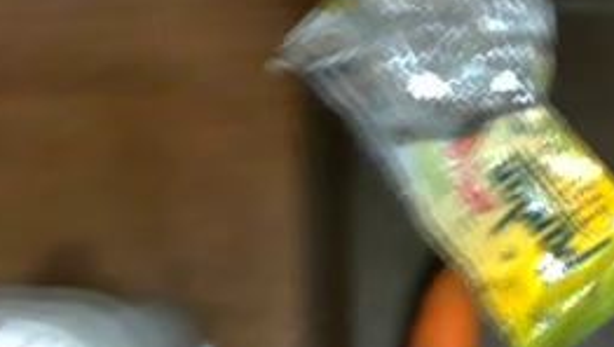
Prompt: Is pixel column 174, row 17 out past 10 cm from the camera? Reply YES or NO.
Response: YES

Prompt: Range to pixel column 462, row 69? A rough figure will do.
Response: 21 cm.

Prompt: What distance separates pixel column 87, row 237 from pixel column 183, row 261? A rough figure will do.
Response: ~3 cm

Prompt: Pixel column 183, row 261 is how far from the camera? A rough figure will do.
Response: About 24 cm from the camera.

